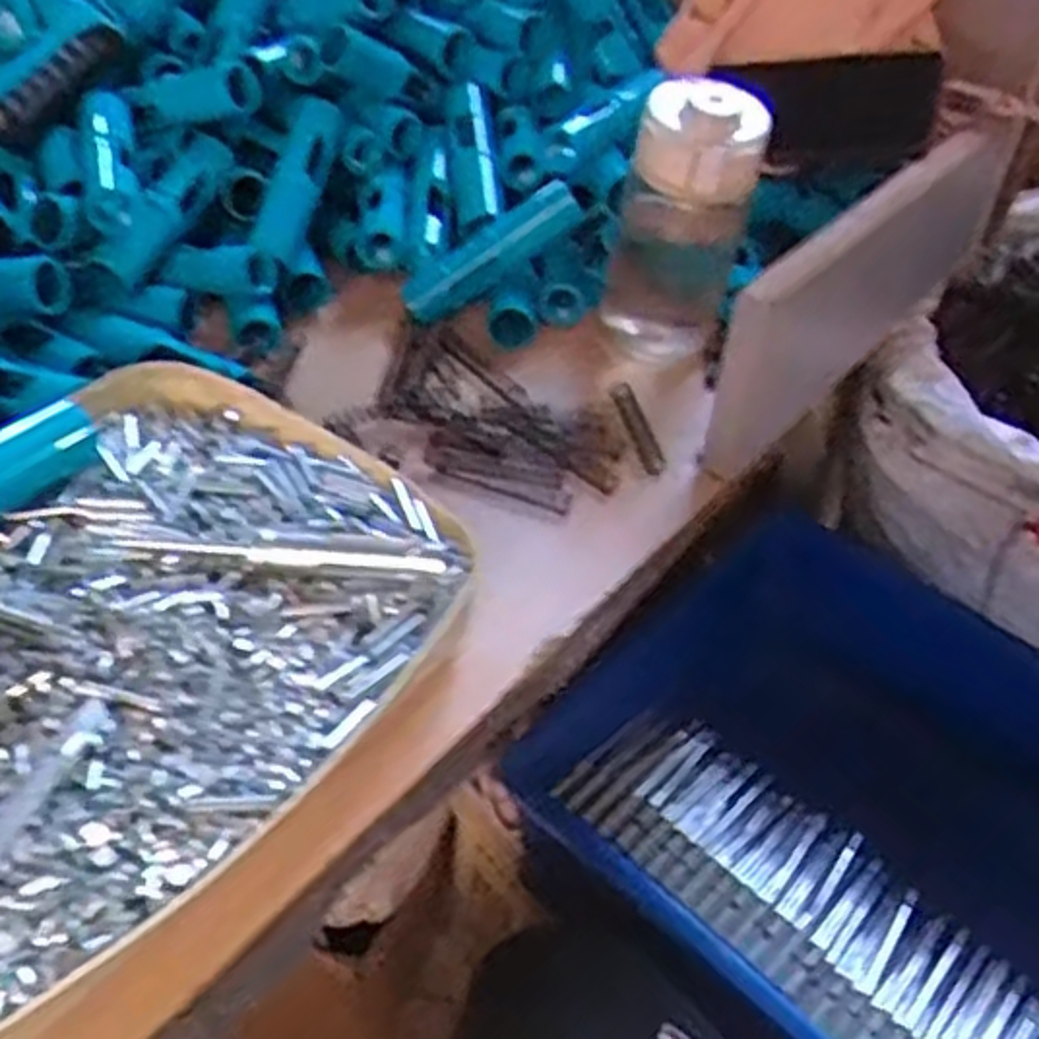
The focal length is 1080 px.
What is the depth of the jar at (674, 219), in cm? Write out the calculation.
Edge pixels: (716, 80), (647, 360)
Real span: about 16.1 cm
Apparent span = sqrt((716 - 647)^2 + (360 - 80)^2) = 288 px
Depth = focal length * real span / apparent span = 1080 * 16.1 / 288 = 60.4 cm
